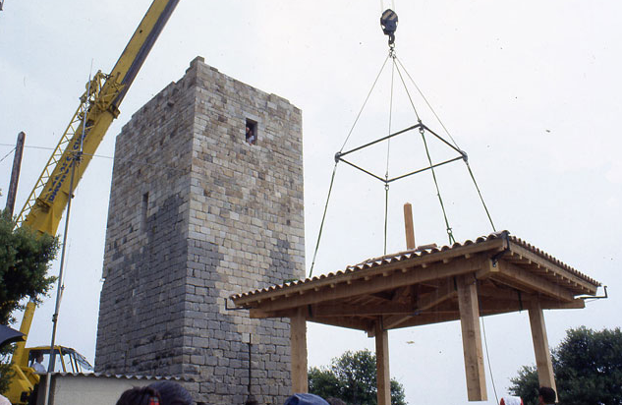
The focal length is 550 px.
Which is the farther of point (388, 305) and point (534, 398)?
point (534, 398)

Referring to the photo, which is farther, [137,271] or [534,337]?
[137,271]

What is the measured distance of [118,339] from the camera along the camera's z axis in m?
13.1

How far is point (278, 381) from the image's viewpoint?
12107 mm

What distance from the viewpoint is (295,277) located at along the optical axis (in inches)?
527

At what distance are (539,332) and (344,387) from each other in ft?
51.5

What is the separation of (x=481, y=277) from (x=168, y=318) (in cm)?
721

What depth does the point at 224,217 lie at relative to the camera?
12533 millimetres

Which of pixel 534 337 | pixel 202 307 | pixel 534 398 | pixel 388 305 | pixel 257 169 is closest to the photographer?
pixel 534 337

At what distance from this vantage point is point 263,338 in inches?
481

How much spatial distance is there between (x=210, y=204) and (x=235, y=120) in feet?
8.03

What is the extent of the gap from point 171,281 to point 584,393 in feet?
47.8

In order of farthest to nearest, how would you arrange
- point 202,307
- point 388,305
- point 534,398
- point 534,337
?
point 534,398
point 202,307
point 388,305
point 534,337

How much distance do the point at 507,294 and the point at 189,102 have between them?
8.53m

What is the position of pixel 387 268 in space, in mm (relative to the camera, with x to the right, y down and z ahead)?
(998, 864, 7142)

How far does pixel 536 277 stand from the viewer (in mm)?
7414

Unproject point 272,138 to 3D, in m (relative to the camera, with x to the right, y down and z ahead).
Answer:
(-0.99, -1.67, 14.29)

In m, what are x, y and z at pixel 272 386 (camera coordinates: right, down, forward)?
(-0.83, 4.00, 11.94)

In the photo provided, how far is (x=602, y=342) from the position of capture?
19.7m

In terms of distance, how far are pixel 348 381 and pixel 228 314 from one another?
1241 cm

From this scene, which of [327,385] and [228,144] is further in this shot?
[327,385]

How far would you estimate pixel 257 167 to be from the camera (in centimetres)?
1362

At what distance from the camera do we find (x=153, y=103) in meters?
14.7
